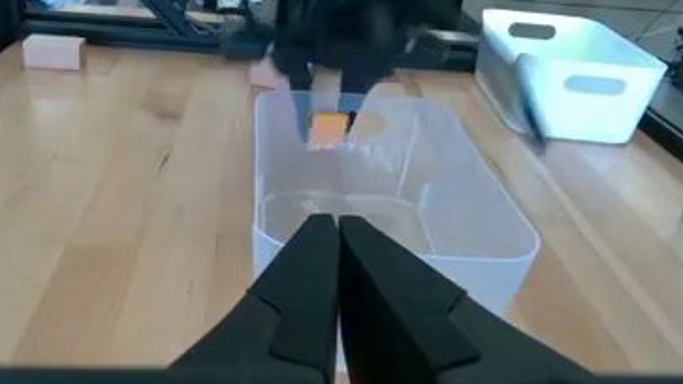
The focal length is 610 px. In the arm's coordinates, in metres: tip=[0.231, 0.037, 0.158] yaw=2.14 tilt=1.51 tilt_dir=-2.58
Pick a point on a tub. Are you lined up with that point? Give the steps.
Tub: at (397, 196)
Where the gripper would land if lowered vertically: below the image
Gap right in the image ≈ 0.096 m
Gap up in the image ≈ 0.326 m
Image right, in the arm's axes = (cos(yaw), sin(yaw)) = (cos(2.14), sin(2.14)) = (-0.539, 0.842)
Image up, in the arm's axes = (-sin(yaw), cos(yaw)) = (-0.842, -0.539)
Move = gap right × image right + gap up × image up = 0.096 × (-0.539, 0.842) + 0.326 × (-0.842, -0.539) = (-0.326, -0.095) m
New position = tip + move = (0.231, 0.037) + (-0.326, -0.095) = (-0.095, -0.058) m
Distance to move = √((-0.326)² + (-0.095)²) = 0.340 m
Lined up (within 0.02 m)? 0.340 ≥ 0.02, so no
